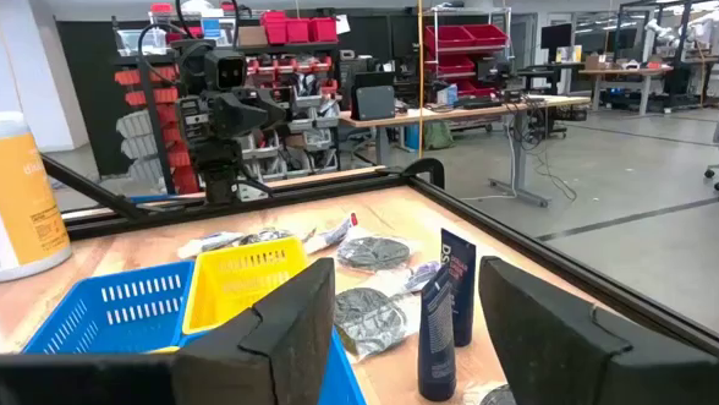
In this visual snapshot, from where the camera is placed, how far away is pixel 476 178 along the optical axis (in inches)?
144.60

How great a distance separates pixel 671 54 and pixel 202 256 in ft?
21.47

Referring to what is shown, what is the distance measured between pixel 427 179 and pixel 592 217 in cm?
230.1

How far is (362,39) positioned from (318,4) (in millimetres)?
645

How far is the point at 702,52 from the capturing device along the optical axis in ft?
16.08

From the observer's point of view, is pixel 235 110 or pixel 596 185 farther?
pixel 596 185

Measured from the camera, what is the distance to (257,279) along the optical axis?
1.482 feet

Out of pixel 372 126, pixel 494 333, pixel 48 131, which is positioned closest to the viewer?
pixel 494 333

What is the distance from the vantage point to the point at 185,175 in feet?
8.46

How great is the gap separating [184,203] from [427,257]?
475 mm

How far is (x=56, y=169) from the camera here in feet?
2.02

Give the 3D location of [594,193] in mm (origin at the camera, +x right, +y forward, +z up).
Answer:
(1849, 3052, 67)

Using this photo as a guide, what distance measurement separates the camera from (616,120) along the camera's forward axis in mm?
5753

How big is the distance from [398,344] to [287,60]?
6.939ft

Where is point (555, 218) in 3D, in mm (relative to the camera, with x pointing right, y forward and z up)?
(1347, 2676, -109)

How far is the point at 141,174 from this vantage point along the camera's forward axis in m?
2.66

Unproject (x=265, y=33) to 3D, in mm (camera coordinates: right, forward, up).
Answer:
(-501, 2141, 907)

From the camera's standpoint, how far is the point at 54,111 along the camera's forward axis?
4.55 meters

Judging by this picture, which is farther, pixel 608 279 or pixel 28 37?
pixel 28 37

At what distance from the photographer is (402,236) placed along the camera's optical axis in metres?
0.58

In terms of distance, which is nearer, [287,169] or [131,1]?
[287,169]

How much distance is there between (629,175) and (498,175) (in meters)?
1.10

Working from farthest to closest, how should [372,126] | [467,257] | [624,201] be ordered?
1. [624,201]
2. [372,126]
3. [467,257]
